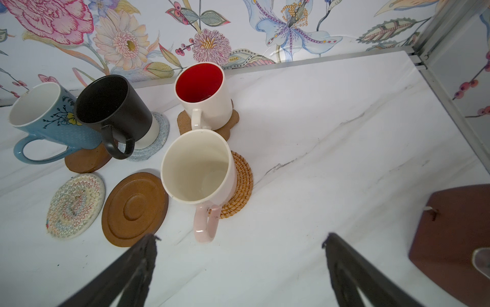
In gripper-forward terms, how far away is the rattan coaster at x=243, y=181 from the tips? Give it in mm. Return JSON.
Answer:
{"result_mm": 164}
